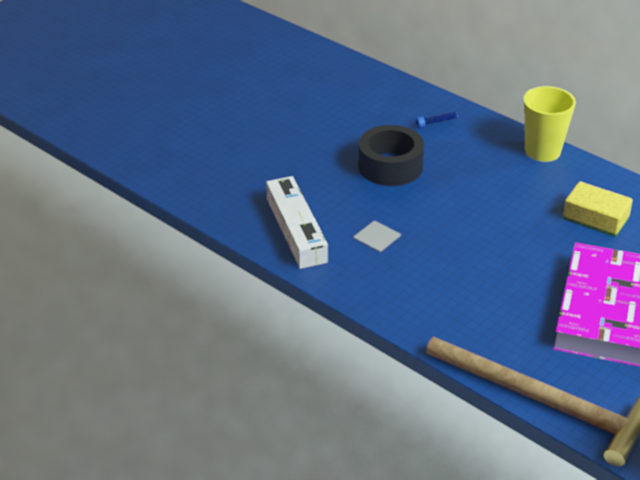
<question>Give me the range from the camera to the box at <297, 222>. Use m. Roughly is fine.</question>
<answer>1.8 m</answer>
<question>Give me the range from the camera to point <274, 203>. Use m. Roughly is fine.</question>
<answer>1.9 m</answer>
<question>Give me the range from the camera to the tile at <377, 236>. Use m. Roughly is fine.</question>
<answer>1.9 m</answer>
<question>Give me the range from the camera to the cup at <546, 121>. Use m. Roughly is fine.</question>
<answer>2.0 m</answer>
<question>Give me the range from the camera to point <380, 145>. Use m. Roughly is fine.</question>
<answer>2.0 m</answer>
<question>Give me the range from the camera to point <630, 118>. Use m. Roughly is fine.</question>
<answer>2.3 m</answer>
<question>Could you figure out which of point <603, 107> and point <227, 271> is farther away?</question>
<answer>Point <227, 271></answer>
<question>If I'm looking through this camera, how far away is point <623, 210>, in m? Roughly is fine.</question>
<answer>1.9 m</answer>
